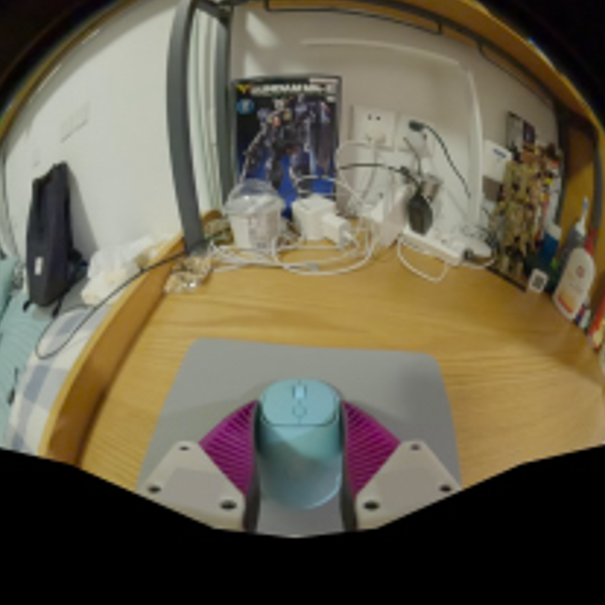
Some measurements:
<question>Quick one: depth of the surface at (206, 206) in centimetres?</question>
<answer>The surface at (206, 206) is at a depth of 52.6 centimeters.</answer>
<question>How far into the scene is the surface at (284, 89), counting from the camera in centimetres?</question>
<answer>Measured from the camera, the surface at (284, 89) is 31.9 centimeters away.</answer>
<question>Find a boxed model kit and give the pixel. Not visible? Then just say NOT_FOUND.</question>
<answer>(287, 132)</answer>
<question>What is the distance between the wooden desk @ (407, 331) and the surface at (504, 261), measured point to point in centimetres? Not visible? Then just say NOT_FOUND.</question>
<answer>The distance from the wooden desk @ (407, 331) to the surface at (504, 261) is 32.4 centimeters.</answer>
